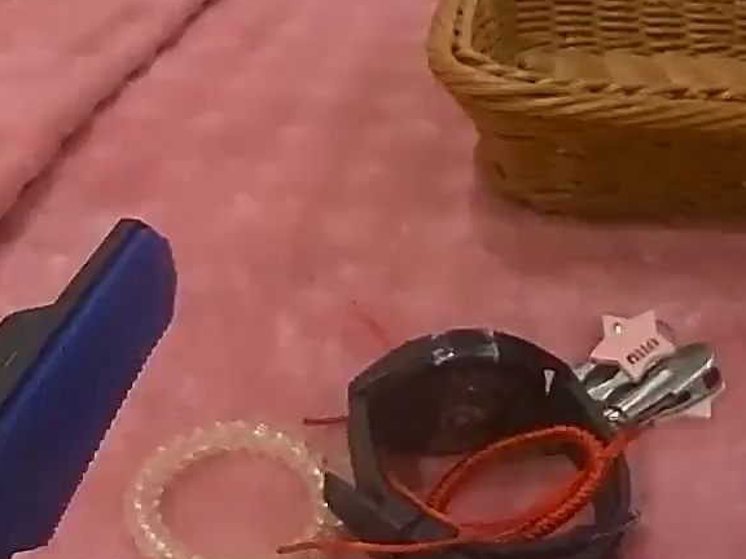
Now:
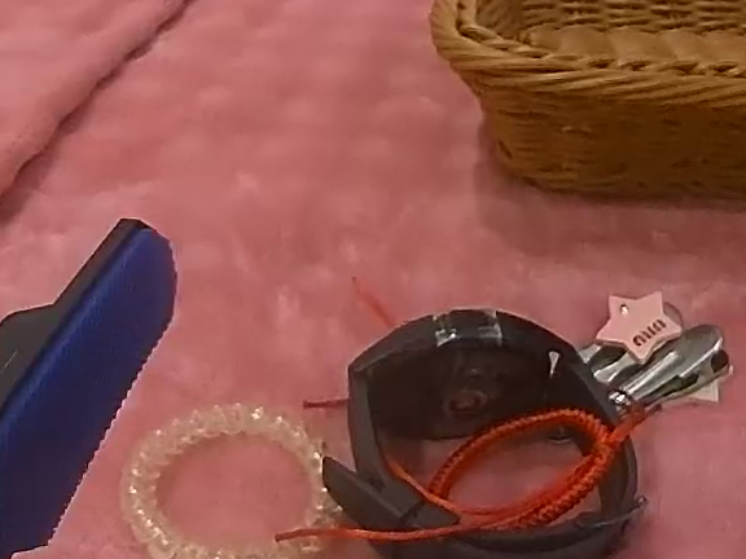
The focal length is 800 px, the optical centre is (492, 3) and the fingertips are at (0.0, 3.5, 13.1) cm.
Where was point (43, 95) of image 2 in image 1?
[43, 115]
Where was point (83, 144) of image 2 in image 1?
[83, 165]
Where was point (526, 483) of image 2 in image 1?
[522, 497]
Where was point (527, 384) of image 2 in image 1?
[523, 402]
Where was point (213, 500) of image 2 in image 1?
[215, 515]
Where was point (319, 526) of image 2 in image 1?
[320, 539]
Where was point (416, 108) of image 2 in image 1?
[411, 130]
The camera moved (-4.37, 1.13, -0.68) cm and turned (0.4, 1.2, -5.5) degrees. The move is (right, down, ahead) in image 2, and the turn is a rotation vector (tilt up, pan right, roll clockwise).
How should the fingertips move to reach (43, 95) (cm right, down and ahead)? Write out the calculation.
Match in image 1: (43, 115)
Lens distortion: too large to triangulate
Depth by eye ≈ 27.8 cm
Right of the camera ≈ -17.7 cm
Down from the camera ≈ 3.6 cm
Offset = (right, down, depth) − fingertips = (-17.7, 3.6, 27.8) − (0.0, 3.5, 13.1) = (-17.7, 0.1, 14.7) cm
Between the fingers? no
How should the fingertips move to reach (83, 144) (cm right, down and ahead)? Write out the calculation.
Match in image 1: (83, 165)
Lens distortion: too large to triangulate
Depth by eye ≈ 27.3 cm
Right of the camera ≈ -15.6 cm
Down from the camera ≈ 5.4 cm
Offset = (right, down, depth) − fingertips = (-15.6, 5.4, 27.3) − (0.0, 3.5, 13.1) = (-15.6, 1.9, 14.2) cm
Between the fingers? no
